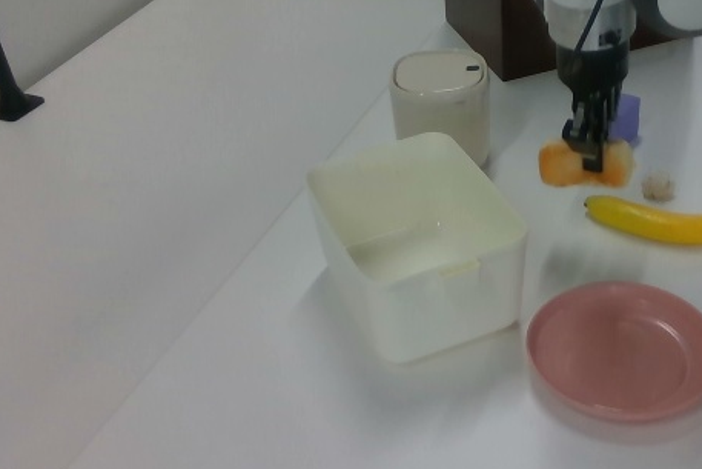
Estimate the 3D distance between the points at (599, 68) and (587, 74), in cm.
1.4
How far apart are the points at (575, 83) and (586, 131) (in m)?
0.051
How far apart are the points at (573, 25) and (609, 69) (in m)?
0.069
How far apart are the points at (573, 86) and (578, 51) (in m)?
0.042
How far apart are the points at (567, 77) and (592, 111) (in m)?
0.046
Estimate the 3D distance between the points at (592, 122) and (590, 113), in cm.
2.7
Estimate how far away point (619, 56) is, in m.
0.948
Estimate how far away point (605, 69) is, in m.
0.951
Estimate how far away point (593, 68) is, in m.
0.949
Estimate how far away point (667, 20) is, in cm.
79.9
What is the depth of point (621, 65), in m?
0.958
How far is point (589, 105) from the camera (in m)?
0.978
